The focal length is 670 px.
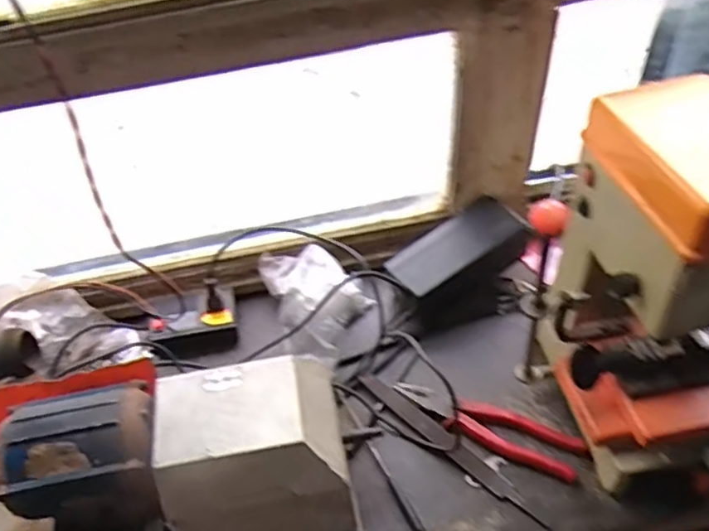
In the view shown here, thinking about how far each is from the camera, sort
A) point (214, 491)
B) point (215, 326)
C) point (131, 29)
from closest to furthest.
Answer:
point (214, 491)
point (131, 29)
point (215, 326)

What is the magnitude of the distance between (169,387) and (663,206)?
0.40m

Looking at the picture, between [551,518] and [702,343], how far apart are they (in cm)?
20.1

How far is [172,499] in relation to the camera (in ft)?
1.59

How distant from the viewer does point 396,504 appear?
62.2cm

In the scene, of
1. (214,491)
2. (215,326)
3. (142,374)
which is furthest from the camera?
(215,326)

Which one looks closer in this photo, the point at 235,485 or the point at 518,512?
the point at 235,485

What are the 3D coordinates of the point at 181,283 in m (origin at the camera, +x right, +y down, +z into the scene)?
(-0.207, 0.023, 0.784)

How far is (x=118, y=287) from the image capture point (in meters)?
0.77

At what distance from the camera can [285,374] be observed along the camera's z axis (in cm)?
53.7

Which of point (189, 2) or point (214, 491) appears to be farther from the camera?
point (189, 2)

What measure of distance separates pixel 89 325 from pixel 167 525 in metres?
0.31

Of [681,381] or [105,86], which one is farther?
[105,86]

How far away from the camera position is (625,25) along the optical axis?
137.5 cm

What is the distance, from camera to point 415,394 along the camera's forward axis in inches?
27.00

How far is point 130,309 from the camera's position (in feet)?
2.57

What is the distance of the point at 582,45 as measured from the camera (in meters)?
1.38

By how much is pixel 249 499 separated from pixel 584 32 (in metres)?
1.20

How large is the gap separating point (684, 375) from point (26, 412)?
0.56 m

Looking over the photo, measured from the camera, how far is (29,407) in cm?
52.9

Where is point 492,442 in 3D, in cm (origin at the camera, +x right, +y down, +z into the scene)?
(13.3, 17.4, 64.3)

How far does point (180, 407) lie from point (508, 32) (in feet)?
1.51

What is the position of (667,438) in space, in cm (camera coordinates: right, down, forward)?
(26.5, 14.9, 57.0)
